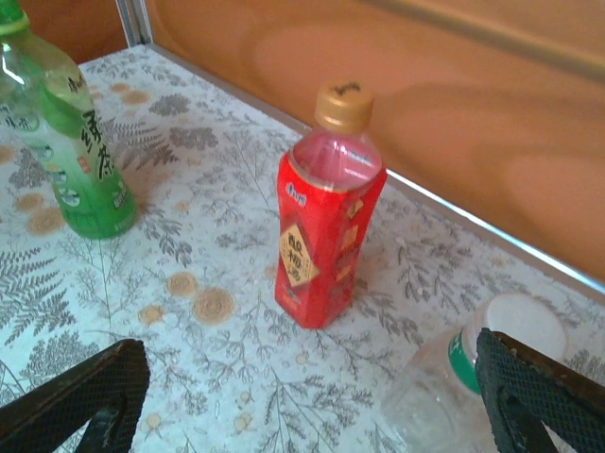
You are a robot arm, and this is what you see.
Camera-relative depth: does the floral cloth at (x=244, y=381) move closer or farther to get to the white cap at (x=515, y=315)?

Closer

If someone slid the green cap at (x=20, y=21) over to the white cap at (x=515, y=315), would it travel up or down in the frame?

Down

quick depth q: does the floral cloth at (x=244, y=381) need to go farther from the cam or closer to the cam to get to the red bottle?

Closer

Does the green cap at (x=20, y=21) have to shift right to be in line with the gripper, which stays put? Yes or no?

Yes

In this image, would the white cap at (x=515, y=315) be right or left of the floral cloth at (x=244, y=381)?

Right

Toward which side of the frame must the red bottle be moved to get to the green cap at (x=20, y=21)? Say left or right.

Left

